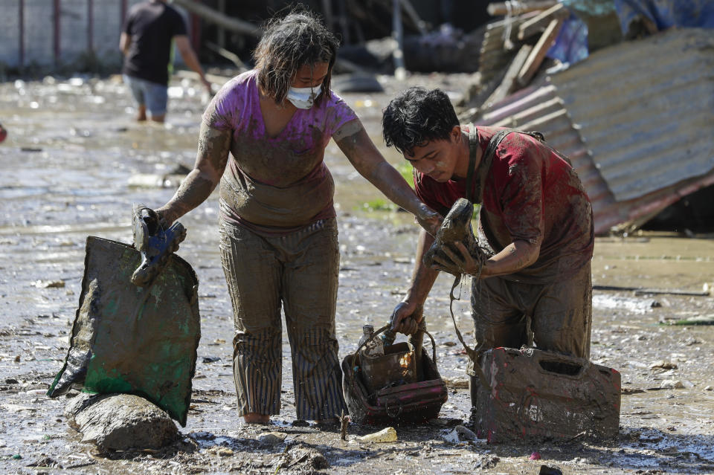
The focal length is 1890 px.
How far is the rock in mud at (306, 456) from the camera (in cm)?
727.0
